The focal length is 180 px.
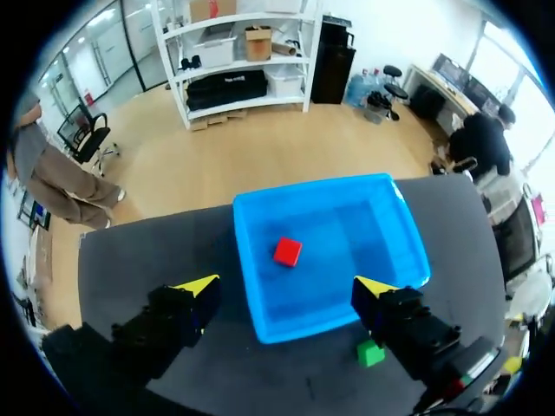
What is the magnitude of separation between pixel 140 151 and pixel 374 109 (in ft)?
7.469

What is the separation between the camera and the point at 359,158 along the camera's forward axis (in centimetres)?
131.2

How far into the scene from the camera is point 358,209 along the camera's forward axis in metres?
0.286

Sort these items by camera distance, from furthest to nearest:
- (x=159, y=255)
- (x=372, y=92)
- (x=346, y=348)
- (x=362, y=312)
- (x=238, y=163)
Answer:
1. (x=372, y=92)
2. (x=238, y=163)
3. (x=159, y=255)
4. (x=346, y=348)
5. (x=362, y=312)

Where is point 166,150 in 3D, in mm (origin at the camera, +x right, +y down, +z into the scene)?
(-1030, -531, 1261)

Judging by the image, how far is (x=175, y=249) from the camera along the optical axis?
247 millimetres

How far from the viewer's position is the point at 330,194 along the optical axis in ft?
0.796

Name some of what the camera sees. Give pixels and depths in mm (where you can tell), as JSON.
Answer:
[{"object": "green cube", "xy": [369, 353], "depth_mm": 168}, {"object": "bench", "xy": [129, 251]}, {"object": "blue plastic box", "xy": [303, 323]}, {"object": "red cube", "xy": [287, 251], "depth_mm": 221}]

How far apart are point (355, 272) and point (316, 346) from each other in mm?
121

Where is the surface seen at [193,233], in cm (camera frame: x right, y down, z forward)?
(-14.5, 3.4, 26.0)

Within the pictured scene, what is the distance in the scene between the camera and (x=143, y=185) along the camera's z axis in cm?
111.0

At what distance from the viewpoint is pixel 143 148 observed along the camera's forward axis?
1269 millimetres

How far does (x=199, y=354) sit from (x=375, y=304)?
25.3 cm

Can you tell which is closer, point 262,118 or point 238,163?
point 238,163

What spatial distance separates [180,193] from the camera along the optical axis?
1.097 meters

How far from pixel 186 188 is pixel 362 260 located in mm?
1204

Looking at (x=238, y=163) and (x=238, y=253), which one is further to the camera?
(x=238, y=163)

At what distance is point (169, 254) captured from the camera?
242mm
